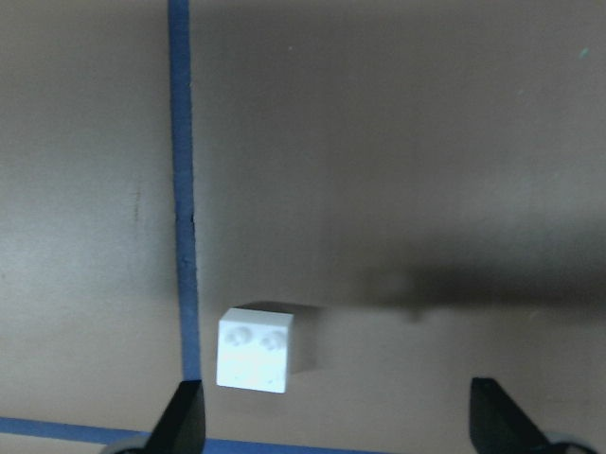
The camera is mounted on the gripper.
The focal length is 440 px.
Please determine how far apart pixel (x=182, y=168) and pixel (x=441, y=138) are. I need it in centimetres. -> Best guess: 12.0 centimetres.
Could you estimate how far pixel (x=431, y=122) is from the camera, in centimetres? -> The depth is 19.2 centimetres.
Compute the depth of pixel (x=182, y=168) in camera coordinates. I need it in centimetres. -> That's 20.9 centimetres.
Say whether pixel (x=392, y=265) is located less than 10 centimetres from the camera that shot this. Answer yes or no. -> No
How far away from the viewer does pixel (x=406, y=177) sit, in centimetres? -> I'd say 19.6 centimetres.
What depth does the camera see pixel (x=441, y=138) at, in centimetres? -> Roughly 19.2 centimetres.
